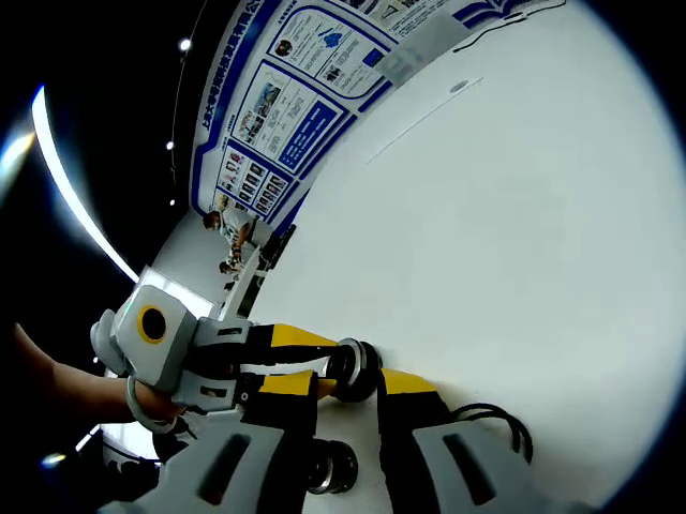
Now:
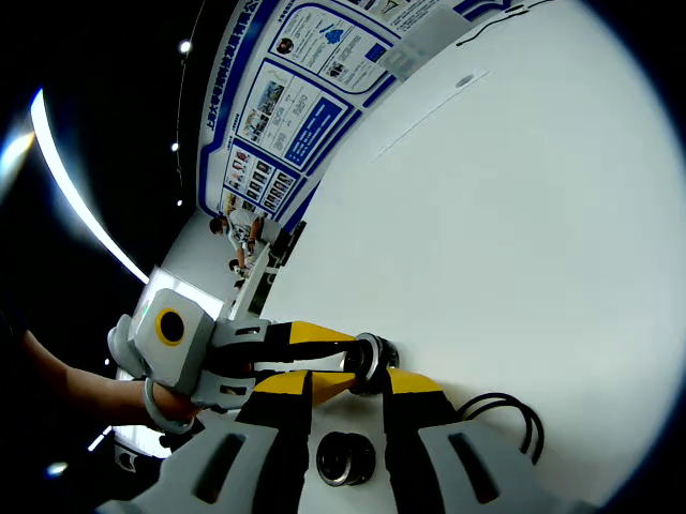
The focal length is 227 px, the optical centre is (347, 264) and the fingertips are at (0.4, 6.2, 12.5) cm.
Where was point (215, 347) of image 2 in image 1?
[197, 347]
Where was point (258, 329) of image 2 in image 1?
[240, 330]
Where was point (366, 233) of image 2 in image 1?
[352, 238]
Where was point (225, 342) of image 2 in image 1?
[207, 342]
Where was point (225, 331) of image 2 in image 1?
[207, 331]
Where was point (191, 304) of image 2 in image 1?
[174, 302]
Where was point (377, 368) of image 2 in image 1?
[359, 374]
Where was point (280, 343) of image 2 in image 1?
[262, 345]
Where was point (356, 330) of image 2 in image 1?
[339, 335]
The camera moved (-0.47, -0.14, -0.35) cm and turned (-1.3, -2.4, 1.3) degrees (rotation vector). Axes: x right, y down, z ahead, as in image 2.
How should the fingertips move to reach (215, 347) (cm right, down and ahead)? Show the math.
In image 1: (197, 347)
Lens distortion: too large to triangulate
Depth by eye ≈ 14.6 cm
Right of the camera ≈ -10.2 cm
Down from the camera ≈ 6.5 cm
From the fingertips = (right, down, depth) - fingertips = (-10.2, 6.5, 14.6) - (0.4, 6.2, 12.5) = (-10.6, 0.3, 2.1) cm
Between the fingers? no
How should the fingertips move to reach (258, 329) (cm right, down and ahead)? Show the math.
In image 1: (240, 330)
Lens distortion: too large to triangulate
Depth by eye ≈ 16.5 cm
Right of the camera ≈ -7.0 cm
Down from the camera ≈ 5.2 cm
From the fingertips = (right, down, depth) - fingertips = (-7.0, 5.2, 16.5) - (0.4, 6.2, 12.5) = (-7.4, -1.0, 4.0) cm
Between the fingers? no
